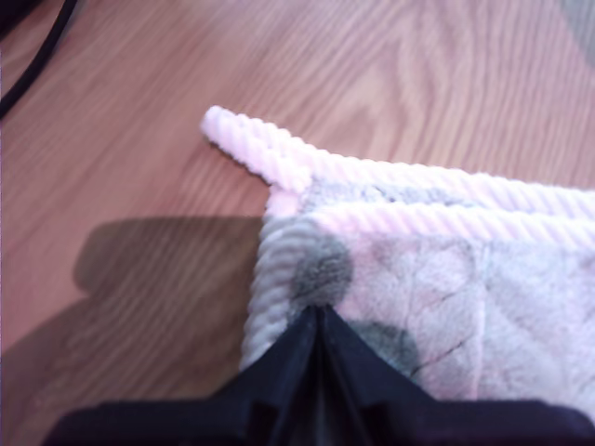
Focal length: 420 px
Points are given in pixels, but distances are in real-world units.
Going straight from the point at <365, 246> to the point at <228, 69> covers 4 inches.
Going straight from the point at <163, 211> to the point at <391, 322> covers 3 inches.
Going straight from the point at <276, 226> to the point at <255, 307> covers 1 inch.
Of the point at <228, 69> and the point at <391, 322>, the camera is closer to the point at <391, 322>.
